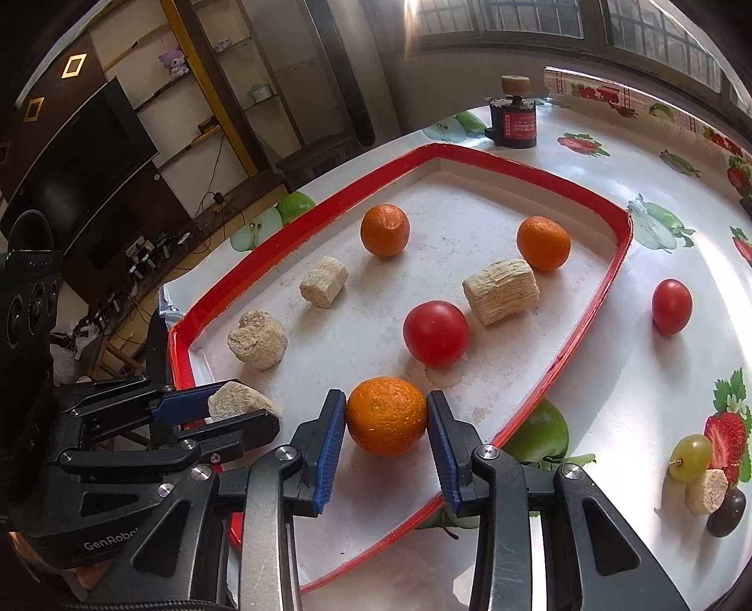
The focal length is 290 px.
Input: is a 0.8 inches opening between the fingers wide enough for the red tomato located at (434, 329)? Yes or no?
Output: No
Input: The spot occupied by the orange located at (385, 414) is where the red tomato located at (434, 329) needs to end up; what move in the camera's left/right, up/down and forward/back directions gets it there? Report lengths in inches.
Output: 0.9 inches left, 1.3 inches down, 0.9 inches back
